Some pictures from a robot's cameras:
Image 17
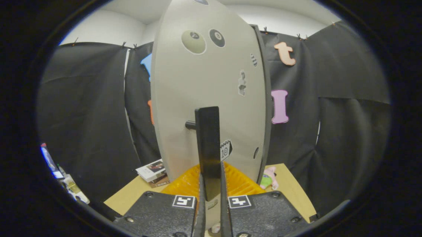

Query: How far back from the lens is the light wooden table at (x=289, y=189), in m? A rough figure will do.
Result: 0.49
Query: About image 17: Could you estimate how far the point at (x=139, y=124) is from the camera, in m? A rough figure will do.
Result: 1.01
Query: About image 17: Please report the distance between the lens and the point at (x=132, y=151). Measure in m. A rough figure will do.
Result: 1.02
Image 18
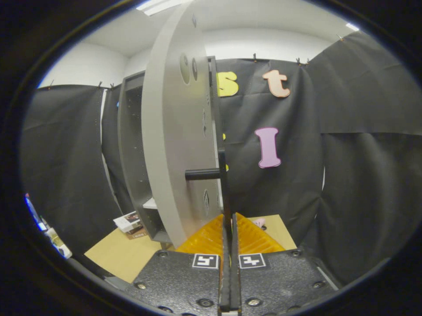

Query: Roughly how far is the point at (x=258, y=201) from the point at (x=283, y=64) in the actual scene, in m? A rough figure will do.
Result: 1.34
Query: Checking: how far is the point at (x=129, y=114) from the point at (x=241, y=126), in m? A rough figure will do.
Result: 0.71
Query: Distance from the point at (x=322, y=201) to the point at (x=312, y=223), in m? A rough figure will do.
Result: 0.29
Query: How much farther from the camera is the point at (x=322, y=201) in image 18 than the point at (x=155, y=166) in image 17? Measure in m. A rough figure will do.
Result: 0.16
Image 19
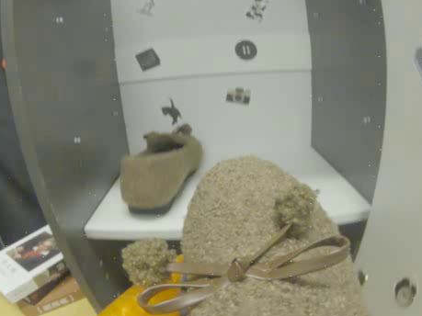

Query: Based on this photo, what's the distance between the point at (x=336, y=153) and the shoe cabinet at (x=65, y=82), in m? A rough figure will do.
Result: 0.39
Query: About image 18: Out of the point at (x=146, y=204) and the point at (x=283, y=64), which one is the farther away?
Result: point at (x=283, y=64)
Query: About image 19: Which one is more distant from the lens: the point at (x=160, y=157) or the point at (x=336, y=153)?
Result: point at (x=336, y=153)
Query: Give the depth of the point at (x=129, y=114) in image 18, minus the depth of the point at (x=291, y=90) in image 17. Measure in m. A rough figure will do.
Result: -0.33
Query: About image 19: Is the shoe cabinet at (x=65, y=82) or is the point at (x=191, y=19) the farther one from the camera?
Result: point at (x=191, y=19)
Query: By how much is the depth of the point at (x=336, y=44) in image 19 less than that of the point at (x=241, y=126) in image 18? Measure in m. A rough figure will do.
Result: 0.57
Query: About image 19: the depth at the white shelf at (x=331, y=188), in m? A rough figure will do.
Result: 0.39
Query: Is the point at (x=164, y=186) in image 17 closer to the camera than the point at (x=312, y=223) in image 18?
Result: yep
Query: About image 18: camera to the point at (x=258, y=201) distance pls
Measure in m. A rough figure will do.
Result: 1.00
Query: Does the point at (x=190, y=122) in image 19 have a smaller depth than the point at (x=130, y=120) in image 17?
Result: yep
